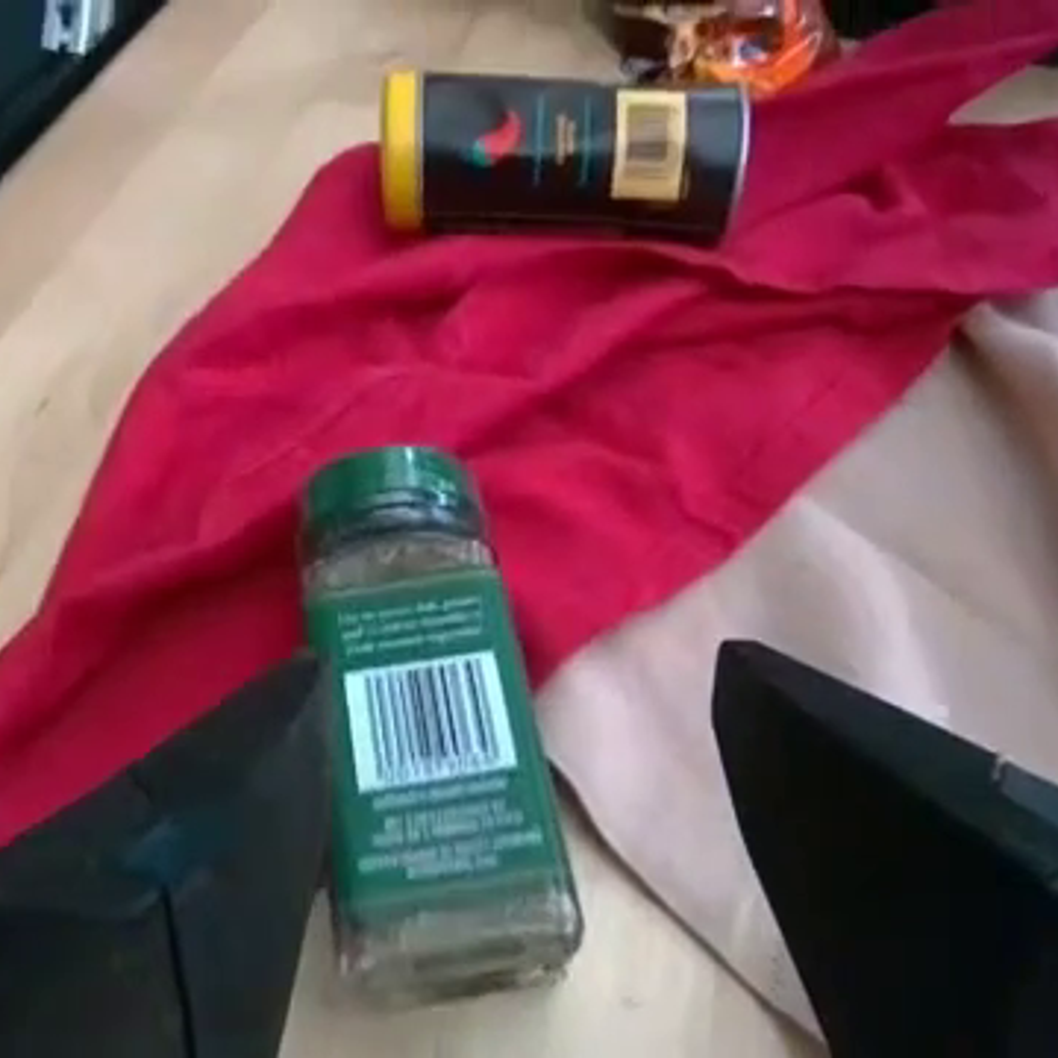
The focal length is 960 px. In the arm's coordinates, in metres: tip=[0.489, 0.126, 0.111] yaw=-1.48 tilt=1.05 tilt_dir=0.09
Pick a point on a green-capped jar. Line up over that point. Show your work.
Green-capped jar: at (430, 730)
Spot straight below the gripper: (502, 881)
Gap right in the image ≈ -0.012 m
Gap up in the image ≈ 0.026 m
Image right, in the arm's axes = (cos(yaw), sin(yaw)) = (cos(-1.48), sin(-1.48)) = (0.091, -0.996)
Image up, in the arm's axes = (-sin(yaw), cos(yaw)) = (0.996, 0.091)
Move = gap right × image right + gap up × image up = -0.012 × (0.091, -0.996) + 0.026 × (0.996, 0.091) = (0.025, 0.014) m
Target = tip + move = (0.489, 0.126) + (0.025, 0.014) = (0.514, 0.140) m
Length of the move = √(0.025² + 0.014²) = 0.029 m
Lined up already (within 0.02 m)? 0.029 ≥ 0.02, so no
